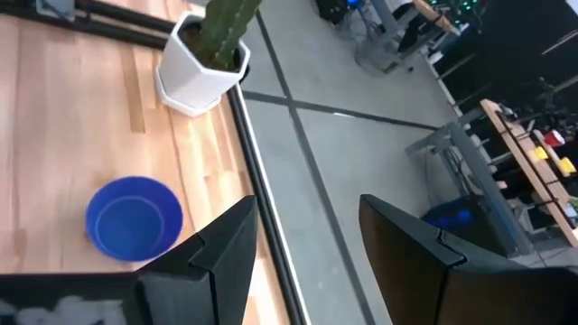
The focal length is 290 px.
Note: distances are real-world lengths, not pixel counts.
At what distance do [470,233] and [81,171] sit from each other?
2649 mm

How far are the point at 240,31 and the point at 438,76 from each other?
5.347 meters

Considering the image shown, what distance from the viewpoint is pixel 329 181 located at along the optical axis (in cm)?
219.3

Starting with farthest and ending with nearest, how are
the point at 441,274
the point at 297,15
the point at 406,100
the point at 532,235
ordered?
the point at 406,100 > the point at 297,15 > the point at 532,235 > the point at 441,274

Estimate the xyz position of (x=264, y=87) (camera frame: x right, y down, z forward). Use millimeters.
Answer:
(-188, -582, 2278)

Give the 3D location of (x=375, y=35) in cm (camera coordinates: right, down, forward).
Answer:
(106.7, -155.8, 360.4)

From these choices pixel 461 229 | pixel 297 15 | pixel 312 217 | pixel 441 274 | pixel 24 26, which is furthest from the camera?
pixel 297 15

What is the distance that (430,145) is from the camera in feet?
10.834

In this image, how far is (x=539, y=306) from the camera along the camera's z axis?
0.133 feet

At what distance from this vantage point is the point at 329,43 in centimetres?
332.1

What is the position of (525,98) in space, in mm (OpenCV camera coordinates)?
(2369, -635, 2913)

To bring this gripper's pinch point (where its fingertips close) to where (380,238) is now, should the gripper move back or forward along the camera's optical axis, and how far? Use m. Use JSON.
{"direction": "back", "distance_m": 0.020}

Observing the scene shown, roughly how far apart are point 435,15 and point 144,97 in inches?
142.84

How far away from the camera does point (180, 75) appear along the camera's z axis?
494 mm

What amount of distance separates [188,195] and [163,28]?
1.229 feet

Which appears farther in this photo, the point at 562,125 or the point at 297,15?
the point at 297,15

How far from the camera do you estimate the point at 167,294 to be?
0.041 metres

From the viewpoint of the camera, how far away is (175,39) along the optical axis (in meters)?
0.460

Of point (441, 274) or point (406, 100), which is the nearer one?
point (441, 274)

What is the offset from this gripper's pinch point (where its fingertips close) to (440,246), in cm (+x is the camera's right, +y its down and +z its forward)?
(2.4, 0.1, -4.2)

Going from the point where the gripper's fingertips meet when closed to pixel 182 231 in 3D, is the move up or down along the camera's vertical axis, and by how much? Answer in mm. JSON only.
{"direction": "down", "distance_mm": 92}

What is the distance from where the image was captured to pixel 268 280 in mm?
518

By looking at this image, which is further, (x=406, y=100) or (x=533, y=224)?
(x=406, y=100)

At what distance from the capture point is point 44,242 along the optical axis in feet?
1.178

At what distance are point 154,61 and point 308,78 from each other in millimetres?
2258

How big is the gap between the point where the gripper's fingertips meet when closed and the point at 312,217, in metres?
1.847

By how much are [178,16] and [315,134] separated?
5.773 feet
